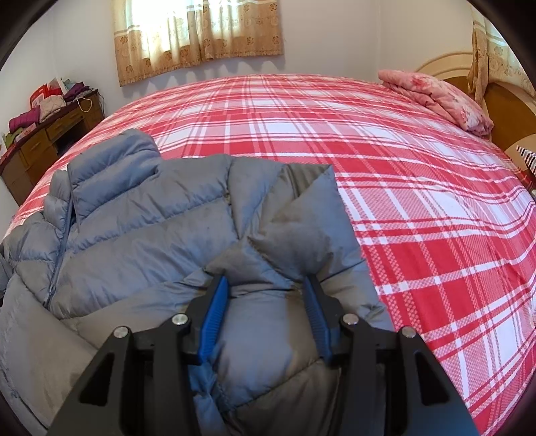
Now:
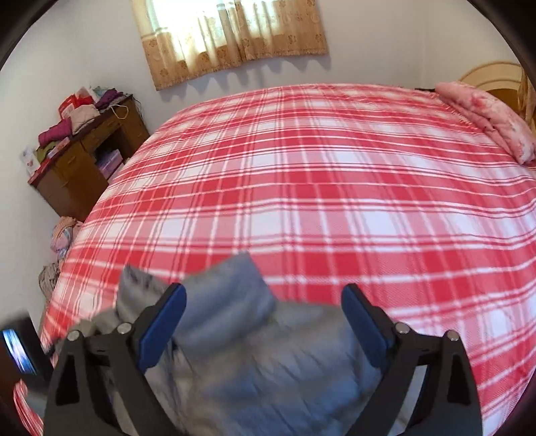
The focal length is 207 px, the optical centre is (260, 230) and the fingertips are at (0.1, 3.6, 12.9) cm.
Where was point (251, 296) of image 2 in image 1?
[140, 156]
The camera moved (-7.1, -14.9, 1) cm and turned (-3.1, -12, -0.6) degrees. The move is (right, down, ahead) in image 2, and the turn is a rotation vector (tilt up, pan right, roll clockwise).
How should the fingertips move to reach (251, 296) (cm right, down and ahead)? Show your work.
Match in image 1: (140, 156)
Lens distortion: too large to triangulate
Depth ≈ 18.5 cm
Right of the camera ≈ -0.9 cm
Down from the camera ≈ 6.2 cm
Offset = (right, down, depth) - fingertips = (-0.9, 6.2, 18.5) - (0.1, 3.6, 12.9) = (-1.0, 2.6, 5.6) cm
Between the fingers? no
